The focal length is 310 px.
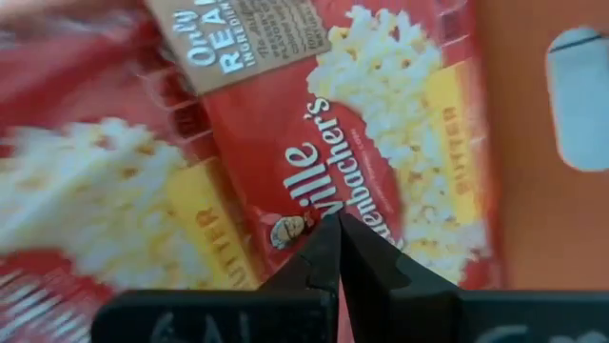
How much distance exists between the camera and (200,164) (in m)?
0.086

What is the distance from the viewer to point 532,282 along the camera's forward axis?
0.137 m

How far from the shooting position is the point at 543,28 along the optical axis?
0.110 metres

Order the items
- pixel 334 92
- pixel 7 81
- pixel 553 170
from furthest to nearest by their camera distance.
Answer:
1. pixel 553 170
2. pixel 334 92
3. pixel 7 81

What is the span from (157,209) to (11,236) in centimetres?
3.1

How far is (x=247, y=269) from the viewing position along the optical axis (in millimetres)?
100

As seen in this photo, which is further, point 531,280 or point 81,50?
point 531,280

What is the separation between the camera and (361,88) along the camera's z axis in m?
0.096

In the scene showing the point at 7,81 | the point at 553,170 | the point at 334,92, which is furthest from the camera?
the point at 553,170

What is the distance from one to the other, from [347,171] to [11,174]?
85 mm

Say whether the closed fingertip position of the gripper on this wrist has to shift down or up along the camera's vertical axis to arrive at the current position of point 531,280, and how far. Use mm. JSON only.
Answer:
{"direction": "down", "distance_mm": 29}

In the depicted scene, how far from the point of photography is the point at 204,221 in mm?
91

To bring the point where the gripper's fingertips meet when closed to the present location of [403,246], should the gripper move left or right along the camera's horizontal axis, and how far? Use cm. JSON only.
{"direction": "right", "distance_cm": 2.5}

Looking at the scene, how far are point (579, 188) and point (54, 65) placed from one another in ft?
0.590

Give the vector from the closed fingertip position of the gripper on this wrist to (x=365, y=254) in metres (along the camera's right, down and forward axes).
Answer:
(0.004, 0.001, -0.035)

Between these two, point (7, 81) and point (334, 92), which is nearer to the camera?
point (7, 81)

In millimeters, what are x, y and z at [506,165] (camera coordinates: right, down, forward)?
(82, -3, 125)

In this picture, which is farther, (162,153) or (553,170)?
(553,170)

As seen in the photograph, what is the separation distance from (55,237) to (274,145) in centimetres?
5.9

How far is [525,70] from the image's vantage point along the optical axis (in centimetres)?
11.5

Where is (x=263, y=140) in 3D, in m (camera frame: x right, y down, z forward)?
(-0.012, -0.009, 0.086)

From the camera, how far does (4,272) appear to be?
72mm

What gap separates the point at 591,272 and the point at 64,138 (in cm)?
19.6

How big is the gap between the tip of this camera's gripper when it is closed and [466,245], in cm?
5.8

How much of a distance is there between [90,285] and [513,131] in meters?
0.152

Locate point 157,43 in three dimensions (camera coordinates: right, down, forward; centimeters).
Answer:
(-3.7, -3.3, 7.7)

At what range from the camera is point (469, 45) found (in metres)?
0.110
